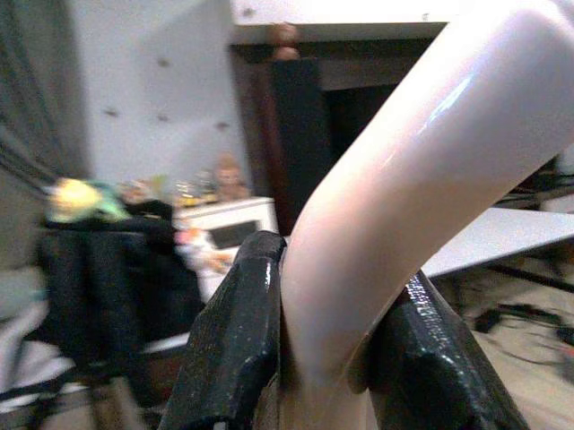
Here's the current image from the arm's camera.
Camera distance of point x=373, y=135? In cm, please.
Approximately 6.1 centimeters.
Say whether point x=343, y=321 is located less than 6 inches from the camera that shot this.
Yes
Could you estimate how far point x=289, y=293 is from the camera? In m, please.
It's 0.065 meters away.
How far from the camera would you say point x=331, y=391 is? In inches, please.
I'd estimate 2.7 inches.
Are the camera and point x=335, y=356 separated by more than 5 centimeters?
Yes
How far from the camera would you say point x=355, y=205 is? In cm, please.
5.9 centimeters or so.
